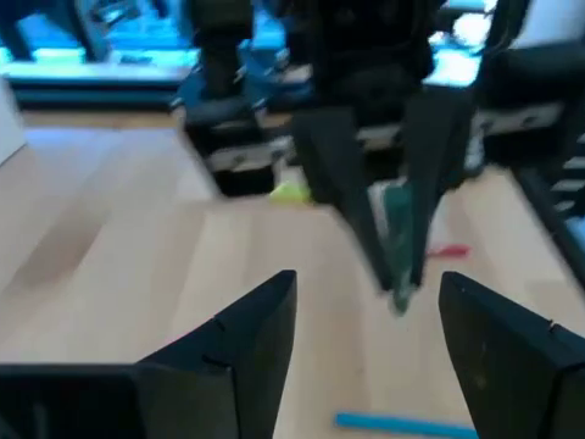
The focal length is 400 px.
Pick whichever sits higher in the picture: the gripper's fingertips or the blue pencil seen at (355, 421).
the gripper's fingertips
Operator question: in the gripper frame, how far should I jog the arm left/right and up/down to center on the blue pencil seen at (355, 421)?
right: 0.1 cm, then down: 14.0 cm
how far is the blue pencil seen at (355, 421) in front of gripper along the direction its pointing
8.8 cm
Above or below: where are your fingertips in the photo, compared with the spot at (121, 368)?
above
